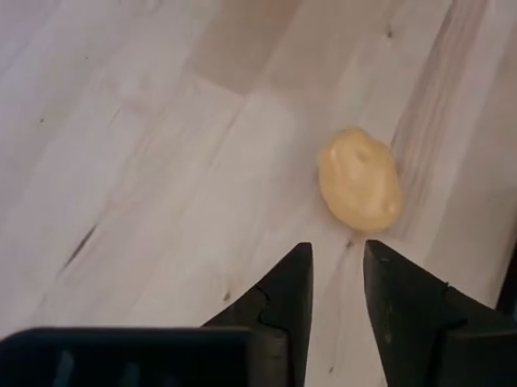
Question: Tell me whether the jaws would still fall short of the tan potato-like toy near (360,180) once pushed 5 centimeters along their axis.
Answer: Yes.

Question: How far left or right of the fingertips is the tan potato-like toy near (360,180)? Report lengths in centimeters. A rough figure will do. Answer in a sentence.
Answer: With respect to the gripper tips, the lateral displacement of the tan potato-like toy near (360,180) is 2 centimeters right.

